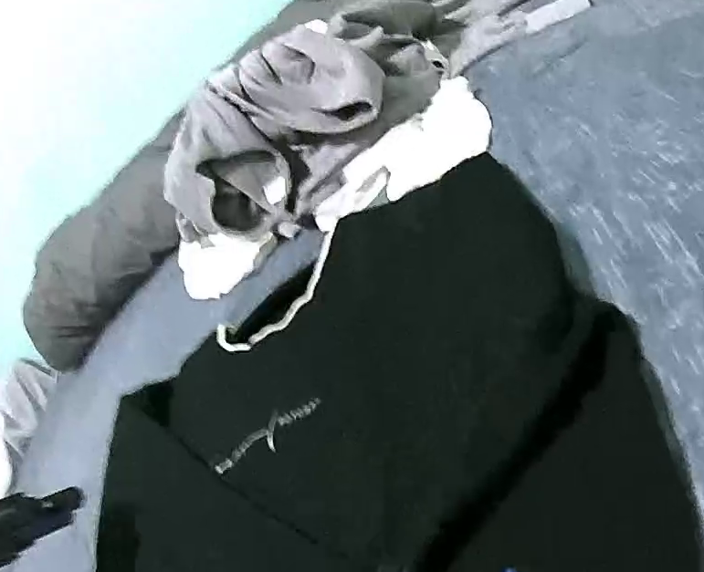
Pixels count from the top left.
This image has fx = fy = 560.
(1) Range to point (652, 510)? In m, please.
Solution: 0.140 m, roughly.
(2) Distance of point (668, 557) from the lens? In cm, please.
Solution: Somewhere near 12.5 cm.
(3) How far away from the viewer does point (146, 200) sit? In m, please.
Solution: Point (146, 200) sits about 1.028 m away.
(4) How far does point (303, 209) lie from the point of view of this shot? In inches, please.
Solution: Close to 21.5 in.
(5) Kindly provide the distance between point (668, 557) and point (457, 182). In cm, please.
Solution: About 26.3 cm, straight-line.
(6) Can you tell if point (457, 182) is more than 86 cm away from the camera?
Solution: nope
